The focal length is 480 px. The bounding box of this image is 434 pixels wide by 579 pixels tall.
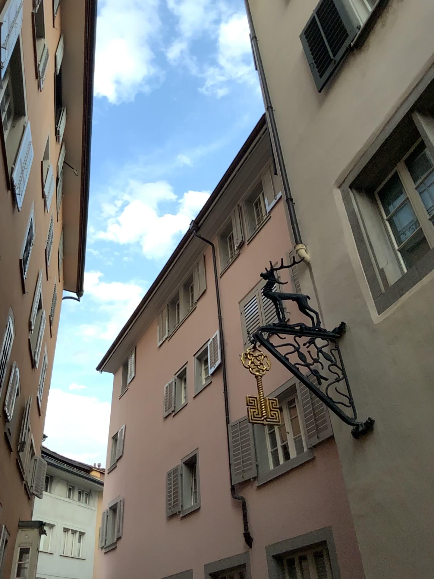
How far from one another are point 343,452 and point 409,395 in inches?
39.6

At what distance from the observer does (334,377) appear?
434 cm

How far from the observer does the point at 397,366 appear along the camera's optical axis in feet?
11.8

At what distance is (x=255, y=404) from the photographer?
3736 mm

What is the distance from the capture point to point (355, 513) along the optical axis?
385 cm

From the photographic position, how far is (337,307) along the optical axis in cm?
454

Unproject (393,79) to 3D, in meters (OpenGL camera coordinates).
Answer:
(1.52, 1.80, -4.19)

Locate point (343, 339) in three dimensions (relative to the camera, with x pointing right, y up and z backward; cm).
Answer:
(112, -45, -430)

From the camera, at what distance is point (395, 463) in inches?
136

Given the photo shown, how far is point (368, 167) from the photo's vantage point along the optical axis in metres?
4.45

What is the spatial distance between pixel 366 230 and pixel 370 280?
1.66ft

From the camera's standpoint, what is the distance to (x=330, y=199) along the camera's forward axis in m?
4.91

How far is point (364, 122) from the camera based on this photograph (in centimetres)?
456

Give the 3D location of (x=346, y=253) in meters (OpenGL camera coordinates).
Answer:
(1.17, 0.32, -4.44)
